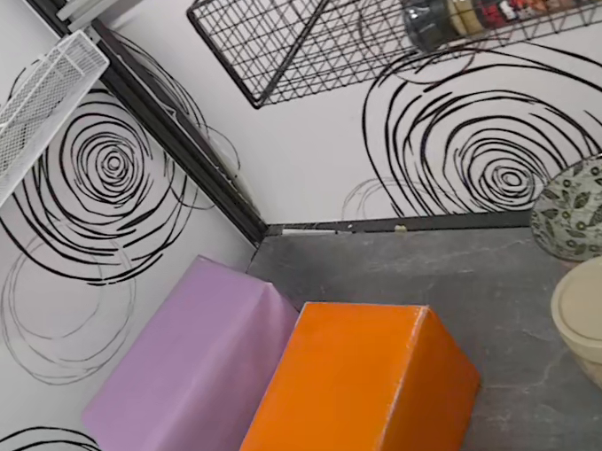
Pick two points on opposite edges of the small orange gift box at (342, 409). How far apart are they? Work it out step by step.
Real span: about 16.9 cm
Edges: (268, 389), (460, 443)
Span in the image = sqrt((460 - 268)^2 + (443 - 389)^2) = 199 px
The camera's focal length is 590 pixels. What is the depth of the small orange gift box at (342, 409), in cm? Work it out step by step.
Distance = focal length * real span / span in the image = 590 * 16.9 / 199 = 50.1 cm
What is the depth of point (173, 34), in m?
0.78
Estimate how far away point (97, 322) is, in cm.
84.0
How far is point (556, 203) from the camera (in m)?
0.56
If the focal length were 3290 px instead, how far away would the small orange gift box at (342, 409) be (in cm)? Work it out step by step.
Distance = focal length * real span / span in the image = 3290 * 16.9 / 199 = 279.4 cm
